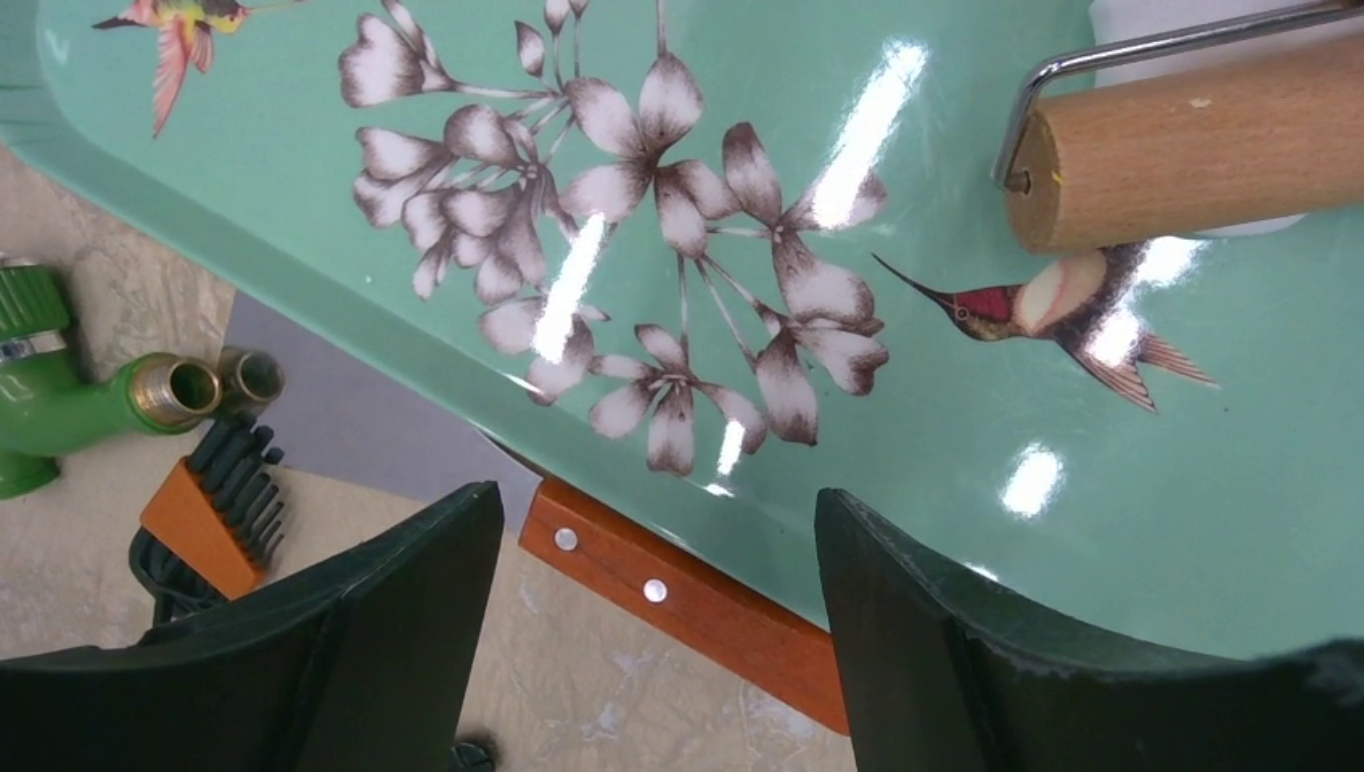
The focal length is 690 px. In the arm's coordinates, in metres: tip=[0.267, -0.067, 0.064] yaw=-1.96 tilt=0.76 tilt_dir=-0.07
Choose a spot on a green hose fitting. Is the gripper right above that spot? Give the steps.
Green hose fitting: pixel (65, 394)
Spot straight below the gripper: (711, 455)
Offset right in the image ≈ -0.215 m
Offset up in the image ≈ 0.011 m
Image right, in the arm's axes = (cos(yaw), sin(yaw)) = (cos(-1.96), sin(-1.96)) = (-0.379, -0.925)
Image up, in the arm's axes = (-sin(yaw), cos(yaw)) = (0.925, -0.379)
Move = offset right * image right + offset up * image up = -0.215 * (-0.379, -0.925) + 0.011 * (0.925, -0.379) = (0.092, 0.195) m
Target = tip + move = (0.267, -0.067) + (0.092, 0.195) = (0.359, 0.128) m
Length of the move = sqrt(0.092^2 + 0.195^2) = 0.216 m
Lined up (within 0.02 m)? 0.216 >= 0.02, so no
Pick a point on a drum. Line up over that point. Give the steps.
Drum: pixel (1197, 145)
Spot straight below the gripper: (711, 455)
Offset right in the image ≈ 0.098 m
Offset up in the image ≈ 0.072 m
Image right, in the arm's axes = (cos(yaw), sin(yaw)) = (cos(-1.96), sin(-1.96)) = (-0.379, -0.925)
Image up, in the arm's axes = (-sin(yaw), cos(yaw)) = (0.925, -0.379)
Move = offset right * image right + offset up * image up = 0.098 * (-0.379, -0.925) + 0.072 * (0.925, -0.379) = (0.029, -0.118) m
Target = tip + move = (0.267, -0.067) + (0.029, -0.118) = (0.296, -0.185) m
Length of the move = sqrt(0.029^2 + (-0.118)^2) = 0.122 m
Lined up already (within 0.02 m)? 0.122 >= 0.02, so no
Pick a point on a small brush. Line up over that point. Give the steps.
Small brush: pixel (217, 507)
Spot straight below the gripper: (711, 455)
Offset right in the image ≈ -0.168 m
Offset up in the image ≈ -0.027 m
Image right, in the arm's axes = (cos(yaw), sin(yaw)) = (cos(-1.96), sin(-1.96)) = (-0.379, -0.925)
Image up, in the arm's axes = (-sin(yaw), cos(yaw)) = (0.925, -0.379)
Move = offset right * image right + offset up * image up = -0.168 * (-0.379, -0.925) + (-0.027) * (0.925, -0.379) = (0.039, 0.166) m
Target = tip + move = (0.267, -0.067) + (0.039, 0.166) = (0.306, 0.099) m
Length of the move = sqrt(0.039^2 + 0.166^2) = 0.171 m
Lined up already (within 0.02 m)? 0.171 >= 0.02, so no
